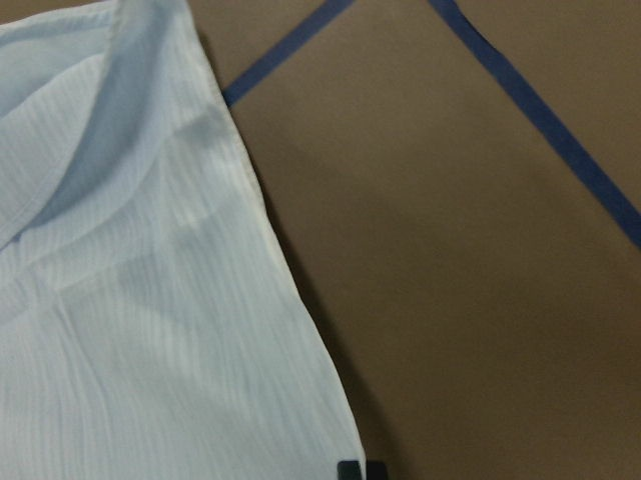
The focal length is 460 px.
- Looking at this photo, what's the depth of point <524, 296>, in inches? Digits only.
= 8.2
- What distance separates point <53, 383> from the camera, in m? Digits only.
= 0.253
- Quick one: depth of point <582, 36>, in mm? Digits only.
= 205
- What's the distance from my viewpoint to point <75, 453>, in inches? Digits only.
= 9.8
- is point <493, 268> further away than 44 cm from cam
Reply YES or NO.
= NO.
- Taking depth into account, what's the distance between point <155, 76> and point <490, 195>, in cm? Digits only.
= 18.0
